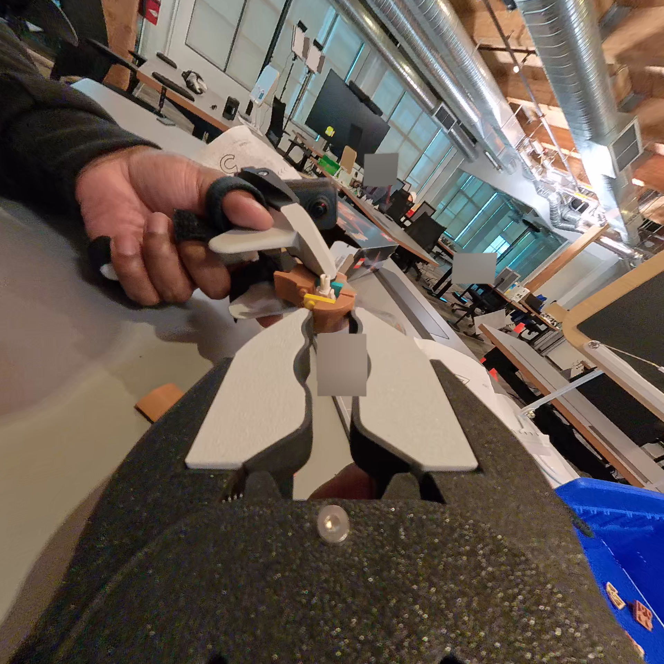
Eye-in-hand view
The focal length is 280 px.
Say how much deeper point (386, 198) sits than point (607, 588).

About 348 centimeters.

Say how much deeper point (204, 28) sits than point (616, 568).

About 407 centimeters.

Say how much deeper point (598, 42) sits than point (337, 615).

About 237 centimeters.

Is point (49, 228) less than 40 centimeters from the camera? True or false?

true

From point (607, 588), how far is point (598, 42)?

Estimated: 404 centimeters.

